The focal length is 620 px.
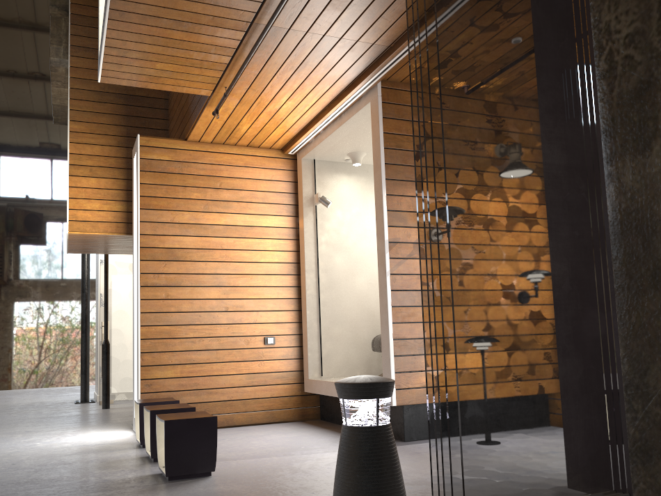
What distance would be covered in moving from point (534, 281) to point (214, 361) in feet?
14.8

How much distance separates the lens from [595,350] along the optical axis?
104 inches

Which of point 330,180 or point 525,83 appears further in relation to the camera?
point 330,180

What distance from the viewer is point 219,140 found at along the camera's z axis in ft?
22.0

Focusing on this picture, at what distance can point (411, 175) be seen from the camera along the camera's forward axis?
17.4ft

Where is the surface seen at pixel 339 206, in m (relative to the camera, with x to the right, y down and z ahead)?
(0.10, -0.47, 7.09)

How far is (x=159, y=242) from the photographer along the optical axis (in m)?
6.40

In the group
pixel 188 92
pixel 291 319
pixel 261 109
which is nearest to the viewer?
pixel 188 92

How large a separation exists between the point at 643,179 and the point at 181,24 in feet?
13.7

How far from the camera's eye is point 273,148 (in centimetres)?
707

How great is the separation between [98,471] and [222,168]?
138 inches

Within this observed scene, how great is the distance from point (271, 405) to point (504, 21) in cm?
492

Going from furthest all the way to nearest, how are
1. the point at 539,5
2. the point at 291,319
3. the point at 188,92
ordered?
the point at 291,319 > the point at 188,92 > the point at 539,5

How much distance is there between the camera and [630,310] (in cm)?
66

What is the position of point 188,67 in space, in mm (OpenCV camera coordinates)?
(-1126, -1433, 4969)

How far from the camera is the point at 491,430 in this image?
236 cm

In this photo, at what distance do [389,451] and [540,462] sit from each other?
2.00ft

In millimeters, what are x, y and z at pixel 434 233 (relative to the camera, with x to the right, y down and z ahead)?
(431, -59, 2561)

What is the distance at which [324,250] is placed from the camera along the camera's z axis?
6.93 m

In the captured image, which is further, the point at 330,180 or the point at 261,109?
the point at 330,180

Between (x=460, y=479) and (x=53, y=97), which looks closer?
(x=460, y=479)

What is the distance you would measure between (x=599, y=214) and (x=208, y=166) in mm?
4772

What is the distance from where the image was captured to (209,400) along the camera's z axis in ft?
20.8
